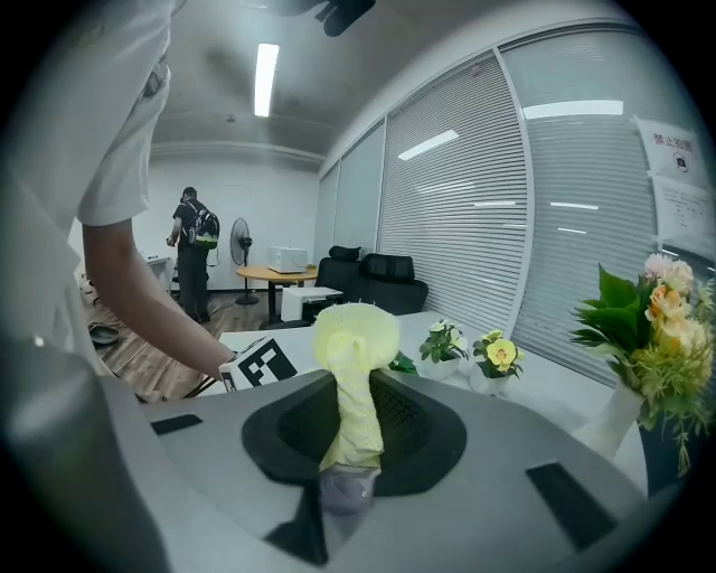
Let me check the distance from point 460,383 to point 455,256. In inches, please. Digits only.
26.2

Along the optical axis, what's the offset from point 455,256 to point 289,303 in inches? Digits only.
13.8

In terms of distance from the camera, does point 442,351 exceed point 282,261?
No.

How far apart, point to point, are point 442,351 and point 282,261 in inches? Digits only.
63.7

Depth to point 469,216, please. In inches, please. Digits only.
28.8

